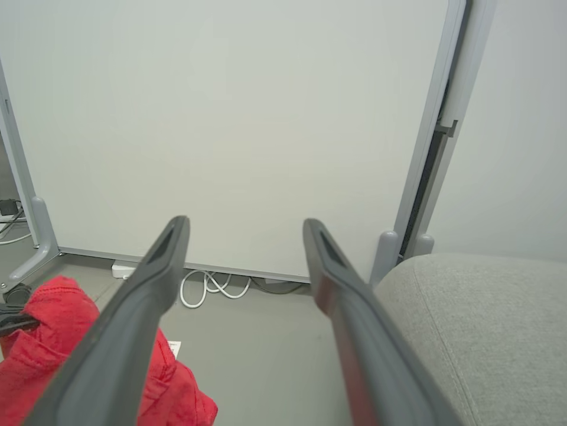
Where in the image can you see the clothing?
(50, 349)

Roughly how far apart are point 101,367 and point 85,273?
38.71 inches

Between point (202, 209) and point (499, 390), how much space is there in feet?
2.070

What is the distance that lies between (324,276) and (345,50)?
1.927 ft

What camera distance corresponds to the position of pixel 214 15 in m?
0.539

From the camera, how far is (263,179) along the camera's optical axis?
0.681 meters

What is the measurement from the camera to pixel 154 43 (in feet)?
1.847

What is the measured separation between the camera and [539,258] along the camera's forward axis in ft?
2.380

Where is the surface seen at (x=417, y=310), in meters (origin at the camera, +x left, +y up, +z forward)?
(-0.159, -0.117, 0.365)

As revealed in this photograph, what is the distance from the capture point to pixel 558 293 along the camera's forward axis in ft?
1.150

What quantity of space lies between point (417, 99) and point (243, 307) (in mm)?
634

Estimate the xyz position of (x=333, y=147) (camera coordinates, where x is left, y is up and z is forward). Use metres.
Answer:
(-0.107, 0.141, 0.642)

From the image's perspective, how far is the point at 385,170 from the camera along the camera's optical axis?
2.163 feet

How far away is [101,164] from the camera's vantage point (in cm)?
68.6

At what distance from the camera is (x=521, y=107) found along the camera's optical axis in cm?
58.4

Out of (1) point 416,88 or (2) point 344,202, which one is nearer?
(1) point 416,88

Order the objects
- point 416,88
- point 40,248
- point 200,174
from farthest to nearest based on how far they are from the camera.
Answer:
point 40,248
point 200,174
point 416,88
